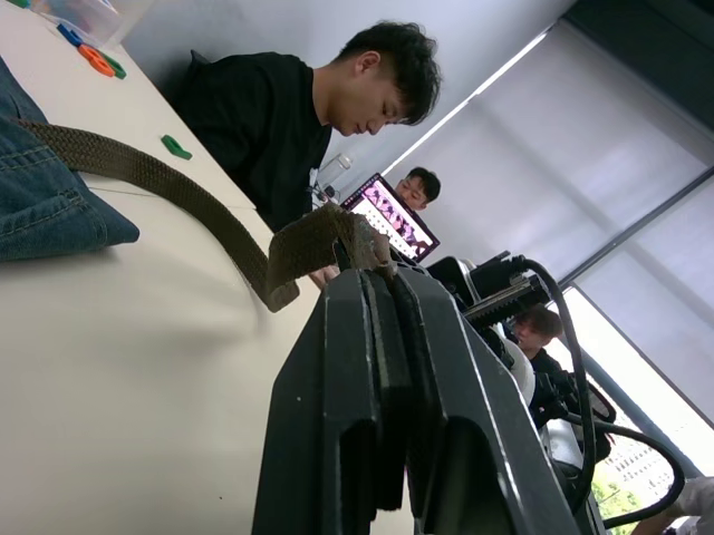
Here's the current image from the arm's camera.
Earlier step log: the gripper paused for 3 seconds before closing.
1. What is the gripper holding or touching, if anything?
The end of a brown woven strap
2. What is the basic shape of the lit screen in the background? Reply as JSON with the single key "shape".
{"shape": "rectangle"}
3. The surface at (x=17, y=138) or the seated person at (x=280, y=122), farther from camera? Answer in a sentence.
The more distant is the seated person at (x=280, y=122).
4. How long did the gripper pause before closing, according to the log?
The gripper paused for 3 seconds before closing.
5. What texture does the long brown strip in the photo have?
It has a coarse, woven texture.
